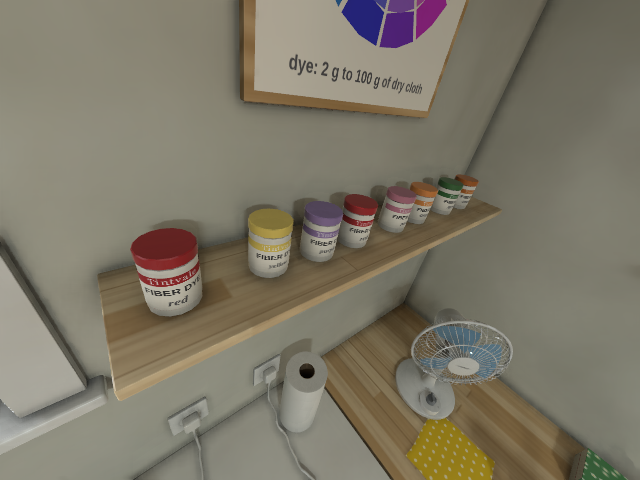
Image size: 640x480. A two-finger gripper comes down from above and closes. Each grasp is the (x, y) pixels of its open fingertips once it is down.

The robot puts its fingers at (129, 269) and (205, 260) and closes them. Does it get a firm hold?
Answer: Yes

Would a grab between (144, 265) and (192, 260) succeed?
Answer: No

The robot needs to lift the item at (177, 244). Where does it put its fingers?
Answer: [[124, 274], [208, 257]]

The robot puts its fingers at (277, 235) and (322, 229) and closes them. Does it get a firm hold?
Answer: No

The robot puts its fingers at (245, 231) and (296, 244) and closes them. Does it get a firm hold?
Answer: Yes

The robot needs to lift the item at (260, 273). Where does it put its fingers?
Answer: [[241, 235], [298, 239]]

